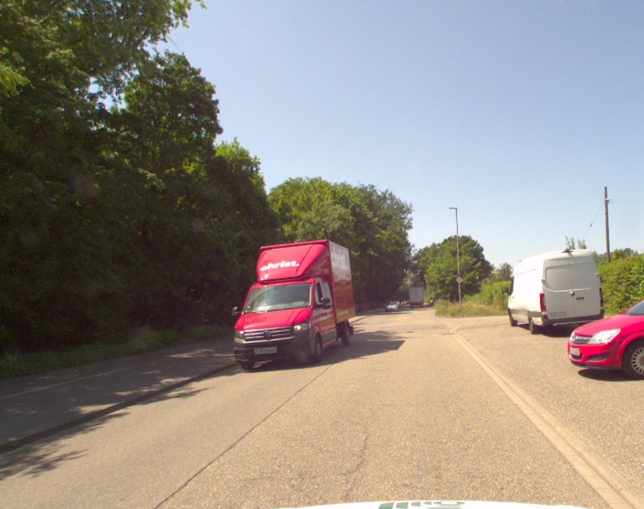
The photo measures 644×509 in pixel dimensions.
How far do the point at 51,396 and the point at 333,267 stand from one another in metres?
8.25

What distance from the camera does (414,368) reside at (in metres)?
11.0

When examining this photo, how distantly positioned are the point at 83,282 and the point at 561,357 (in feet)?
47.9

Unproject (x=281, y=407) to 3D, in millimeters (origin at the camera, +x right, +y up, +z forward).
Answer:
(-524, -2157, 7681)

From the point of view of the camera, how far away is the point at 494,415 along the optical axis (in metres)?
6.27

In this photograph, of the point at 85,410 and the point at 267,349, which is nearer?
the point at 85,410

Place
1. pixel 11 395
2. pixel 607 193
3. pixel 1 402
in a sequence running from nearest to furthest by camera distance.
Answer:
pixel 1 402 → pixel 11 395 → pixel 607 193

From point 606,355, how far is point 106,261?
52.8ft

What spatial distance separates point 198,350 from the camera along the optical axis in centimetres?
1976

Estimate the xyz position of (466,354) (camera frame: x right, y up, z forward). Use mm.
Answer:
(3769, -2530, 13188)

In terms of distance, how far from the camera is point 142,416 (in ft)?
27.6

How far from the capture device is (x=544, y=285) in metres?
15.5

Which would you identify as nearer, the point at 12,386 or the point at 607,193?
the point at 12,386

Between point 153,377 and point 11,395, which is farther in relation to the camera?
point 153,377

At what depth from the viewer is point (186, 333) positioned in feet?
77.4

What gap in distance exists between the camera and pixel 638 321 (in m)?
7.80

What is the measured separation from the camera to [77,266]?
58.8 ft

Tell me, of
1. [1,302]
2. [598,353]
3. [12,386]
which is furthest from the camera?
[1,302]

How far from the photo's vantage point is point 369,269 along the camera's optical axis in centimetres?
7731

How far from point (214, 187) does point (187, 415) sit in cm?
2259

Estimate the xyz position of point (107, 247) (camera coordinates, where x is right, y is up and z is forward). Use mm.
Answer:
(-6897, 156, 19411)

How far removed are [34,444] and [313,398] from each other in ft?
11.8

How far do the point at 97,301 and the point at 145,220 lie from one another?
7.19 meters
